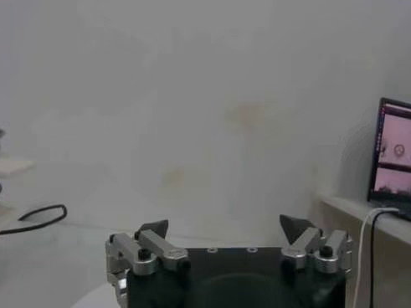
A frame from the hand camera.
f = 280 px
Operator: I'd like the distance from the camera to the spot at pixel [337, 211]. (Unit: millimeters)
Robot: About 738 millimeters.
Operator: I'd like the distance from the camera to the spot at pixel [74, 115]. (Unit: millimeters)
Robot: About 638 millimeters.
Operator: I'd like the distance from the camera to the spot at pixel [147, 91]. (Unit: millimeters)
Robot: About 652 millimeters.
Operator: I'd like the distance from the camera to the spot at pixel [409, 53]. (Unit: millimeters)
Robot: About 752 millimeters.
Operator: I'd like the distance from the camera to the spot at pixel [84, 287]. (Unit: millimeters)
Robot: About 416 millimeters.
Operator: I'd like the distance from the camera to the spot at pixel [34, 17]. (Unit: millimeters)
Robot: About 614 millimeters.
